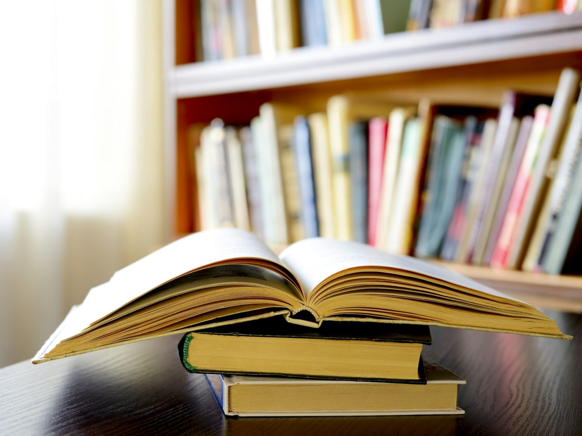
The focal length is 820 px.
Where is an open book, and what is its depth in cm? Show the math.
Location: (284, 291)
Edges: (68, 314), (554, 322)
Size in pixels = sqrt((554 - 68)**2 + (322 - 314)**2) = 486 px
Real size ~ 26.9 cm
Distance from the camera = focal length * real size / size in pixels = 820 * 26.9 / 486 = 45.4 cm
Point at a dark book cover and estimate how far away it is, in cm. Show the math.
Location: (323, 334)
Edges: (182, 338), (431, 340)
Size in pixels = sqrt((431 - 182)**2 + (340 - 338)**2) = 249 px
Real size ~ 13.8 cm
Distance from the camera = focal length * real size / size in pixels = 820 * 13.8 / 249 = 45.4 cm
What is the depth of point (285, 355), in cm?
44.8
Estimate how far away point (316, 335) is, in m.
0.448
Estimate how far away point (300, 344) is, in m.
0.448
